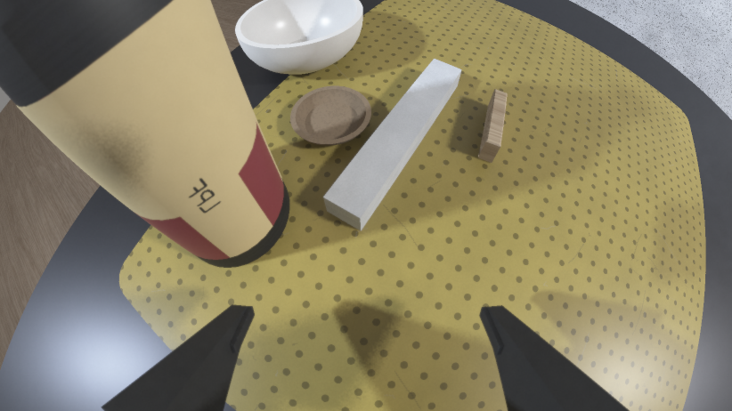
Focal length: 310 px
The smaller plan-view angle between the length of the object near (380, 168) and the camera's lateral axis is 58°.
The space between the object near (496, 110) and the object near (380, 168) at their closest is 2.7 centimetres.
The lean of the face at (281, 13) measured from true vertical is 18°.
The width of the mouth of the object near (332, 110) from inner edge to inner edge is 4.4 centimetres.
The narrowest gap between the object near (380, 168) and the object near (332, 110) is 0.9 centimetres.
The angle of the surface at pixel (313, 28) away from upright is 47°.
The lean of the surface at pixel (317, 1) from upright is 9°.
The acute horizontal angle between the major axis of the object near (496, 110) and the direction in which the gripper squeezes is 69°.
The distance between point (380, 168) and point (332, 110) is 6.4 centimetres.
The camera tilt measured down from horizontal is 63°.
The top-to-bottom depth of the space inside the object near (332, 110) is 0.8 centimetres.
